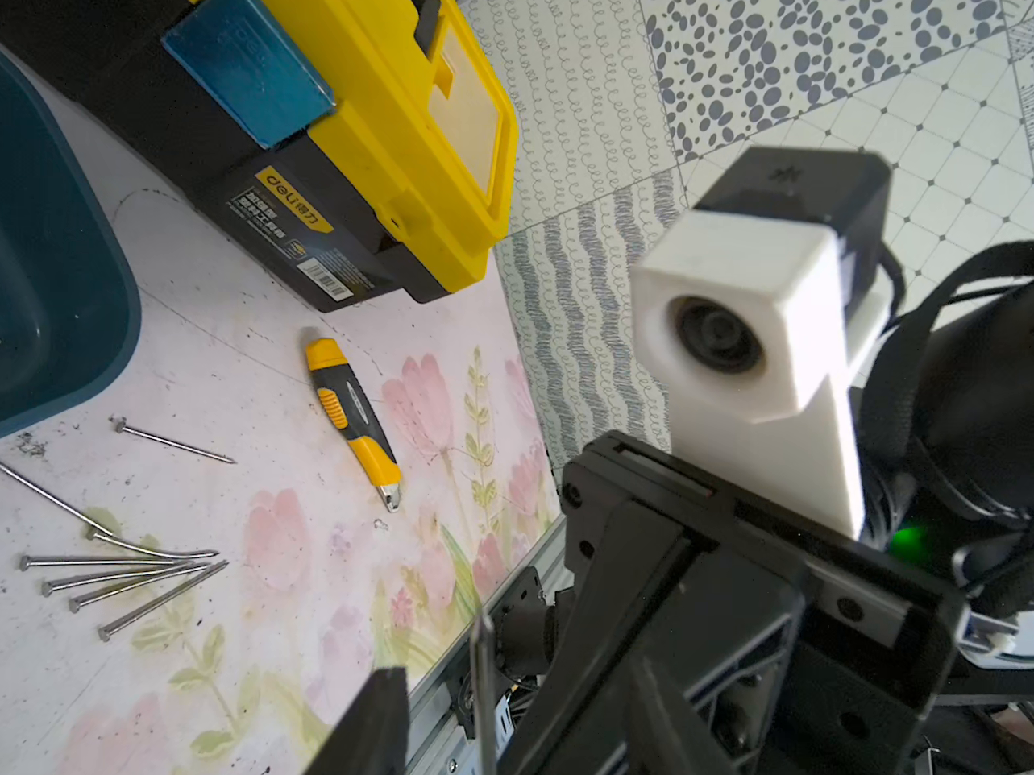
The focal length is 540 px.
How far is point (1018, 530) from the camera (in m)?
0.196
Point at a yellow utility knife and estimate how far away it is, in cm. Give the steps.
Pixel: (354, 412)
Endpoints: (312, 340), (398, 504)
Size in the image = sqrt((398 - 312)^2 + (504 - 340)^2) = 185 px
Real size ≈ 15.7 cm
Distance = focal length * real size / size in the image = 540 * 15.7 / 185 = 45.8 cm
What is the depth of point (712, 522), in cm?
14.0
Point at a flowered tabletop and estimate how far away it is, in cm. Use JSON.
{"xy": [3, 713], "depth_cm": 24.4}
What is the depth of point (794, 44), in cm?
63.8
